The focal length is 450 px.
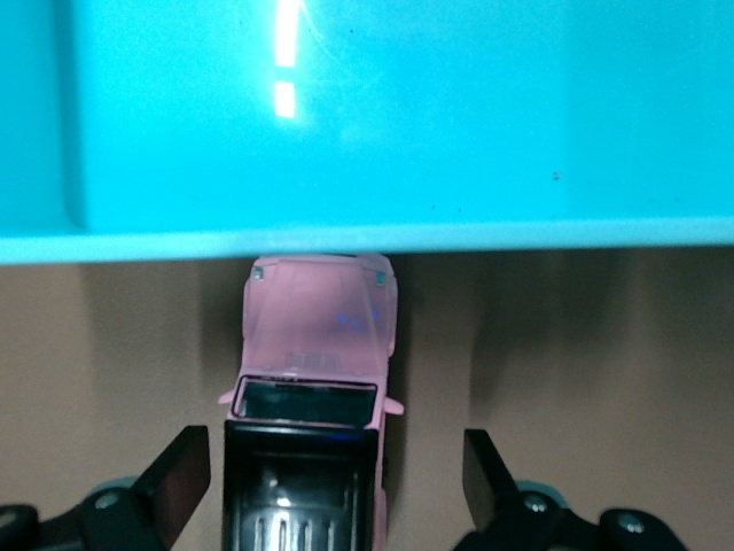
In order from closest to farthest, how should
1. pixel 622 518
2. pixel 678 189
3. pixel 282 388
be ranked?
pixel 622 518, pixel 282 388, pixel 678 189

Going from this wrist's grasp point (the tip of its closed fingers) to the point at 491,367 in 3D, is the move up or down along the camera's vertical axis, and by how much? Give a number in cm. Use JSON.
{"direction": "up", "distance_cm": 2.5}

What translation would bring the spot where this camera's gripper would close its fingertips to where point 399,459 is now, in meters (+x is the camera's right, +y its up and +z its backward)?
(0.023, -0.012, -0.010)

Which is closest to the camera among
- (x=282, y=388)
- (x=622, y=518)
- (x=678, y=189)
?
(x=622, y=518)

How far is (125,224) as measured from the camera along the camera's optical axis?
170 mm

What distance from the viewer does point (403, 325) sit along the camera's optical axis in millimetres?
172

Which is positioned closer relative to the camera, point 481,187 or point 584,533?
point 584,533

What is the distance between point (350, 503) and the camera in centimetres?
12.4

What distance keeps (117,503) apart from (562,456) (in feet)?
0.498

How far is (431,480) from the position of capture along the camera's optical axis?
0.174 metres

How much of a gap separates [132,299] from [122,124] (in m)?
0.067

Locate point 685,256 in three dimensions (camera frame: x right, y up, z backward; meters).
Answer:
(0.120, 0.008, -0.168)

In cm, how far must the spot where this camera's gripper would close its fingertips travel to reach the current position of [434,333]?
5.3

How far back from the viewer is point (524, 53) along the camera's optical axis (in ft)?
0.542

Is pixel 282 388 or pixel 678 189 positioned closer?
pixel 282 388

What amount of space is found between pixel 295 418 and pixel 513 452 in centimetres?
9.4

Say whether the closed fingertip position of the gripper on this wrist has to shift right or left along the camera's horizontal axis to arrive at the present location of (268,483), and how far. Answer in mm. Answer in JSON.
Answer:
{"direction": "left", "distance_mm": 18}

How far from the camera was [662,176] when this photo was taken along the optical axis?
16.6 cm

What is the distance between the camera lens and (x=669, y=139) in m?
0.165

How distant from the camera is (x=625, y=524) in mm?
95

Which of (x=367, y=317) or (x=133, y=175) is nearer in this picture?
(x=367, y=317)

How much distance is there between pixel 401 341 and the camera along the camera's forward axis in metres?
0.172

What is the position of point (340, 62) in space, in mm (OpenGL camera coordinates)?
(-11, 81, -166)

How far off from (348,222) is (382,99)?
4.8 cm

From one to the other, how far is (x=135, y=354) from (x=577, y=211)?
0.180 meters

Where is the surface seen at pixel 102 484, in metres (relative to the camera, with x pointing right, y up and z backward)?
(-0.104, -0.080, -0.170)

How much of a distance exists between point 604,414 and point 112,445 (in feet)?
0.639
